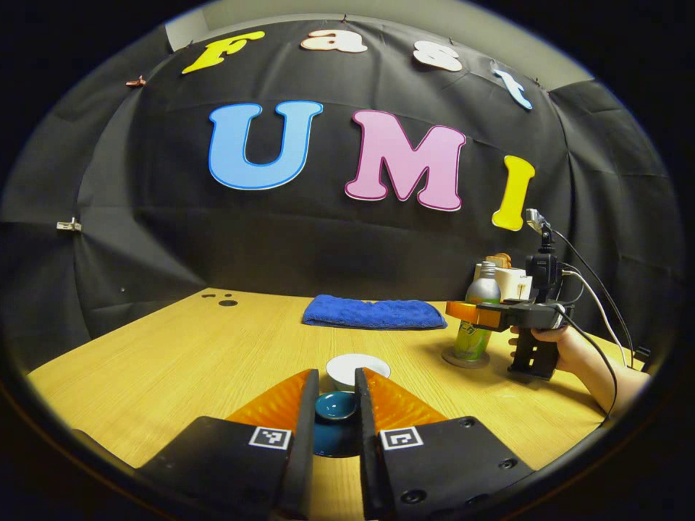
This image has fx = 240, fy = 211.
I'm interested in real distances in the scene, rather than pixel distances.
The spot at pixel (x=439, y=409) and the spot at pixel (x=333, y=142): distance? ~714 millimetres
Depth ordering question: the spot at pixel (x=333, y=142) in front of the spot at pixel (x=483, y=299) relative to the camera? no
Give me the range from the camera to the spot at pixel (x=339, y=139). ~575 millimetres
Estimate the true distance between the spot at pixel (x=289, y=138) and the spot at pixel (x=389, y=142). ~290 millimetres
